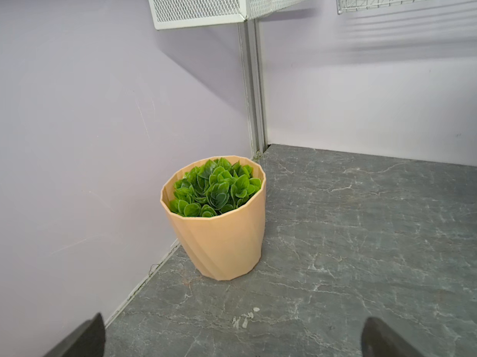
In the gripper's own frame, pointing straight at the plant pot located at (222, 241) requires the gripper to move down.
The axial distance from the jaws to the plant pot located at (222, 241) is 0.184 m.
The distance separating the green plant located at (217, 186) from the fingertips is 0.237 m.
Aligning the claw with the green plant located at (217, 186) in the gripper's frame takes 0.007 m left and 0.056 m down.
